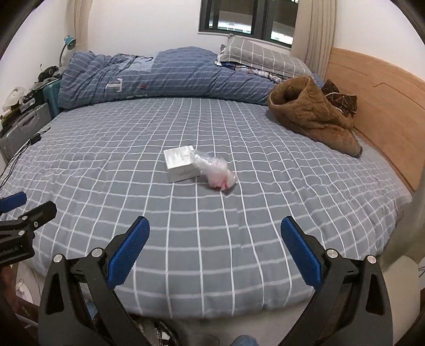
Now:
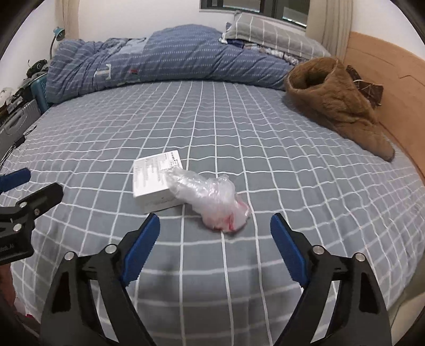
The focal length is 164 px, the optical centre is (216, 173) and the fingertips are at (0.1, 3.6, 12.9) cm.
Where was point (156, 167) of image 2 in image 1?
[179, 154]
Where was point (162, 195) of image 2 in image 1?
[185, 168]
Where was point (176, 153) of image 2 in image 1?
[191, 147]
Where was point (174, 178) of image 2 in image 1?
[195, 155]
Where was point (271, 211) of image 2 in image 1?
[250, 182]
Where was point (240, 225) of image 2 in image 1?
[231, 184]
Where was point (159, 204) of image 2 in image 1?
[182, 175]
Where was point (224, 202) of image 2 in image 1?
[222, 169]
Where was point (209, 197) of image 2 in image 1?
[214, 165]
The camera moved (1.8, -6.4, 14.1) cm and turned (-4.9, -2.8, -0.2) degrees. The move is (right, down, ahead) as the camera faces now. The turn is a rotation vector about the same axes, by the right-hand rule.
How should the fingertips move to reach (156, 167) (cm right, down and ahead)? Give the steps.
Match in image 1: (179, 154)
Lens distortion: too large to triangulate
Estimated depth ≈ 20.9 cm
Right of the camera ≈ -8.0 cm
Down from the camera ≈ -0.8 cm
Offset = (right, down, depth) − fingertips = (-8.0, -0.8, 20.9) − (0.1, 3.6, 12.9) = (-8.1, -4.4, 8.0) cm
Would closing now pinch that exact spot? no
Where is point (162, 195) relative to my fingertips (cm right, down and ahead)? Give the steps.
Match in image 1: (185, 168)
Lens distortion: small
With the camera's turn undone = (185, 168) rotated by (4.9, 2.8, 0.2) degrees = (193, 154)
Parallax in y = 154 − 195 = -41 px
Pixels from centre = 154 − 173 = -19 px
Depth = (focal length × move down − pixels from centre × move ahead) ÷ parallax = (164 × (-6.4) − (-19) × 14.1) ÷ (-41) = (-1049.6 − (-267.9)) ÷ (-41) = -781.7 ÷ (-41) = 19.1 cm
Right of the camera ≈ -6.6 cm
Down from the camera ≈ 2.7 cm
Offset = (right, down, depth) − fingertips = (-6.6, 2.7, 19.1) − (0.1, 3.6, 12.9) = (-6.7, -0.9, 6.2) cm
Would closing now pinch that exact spot? no
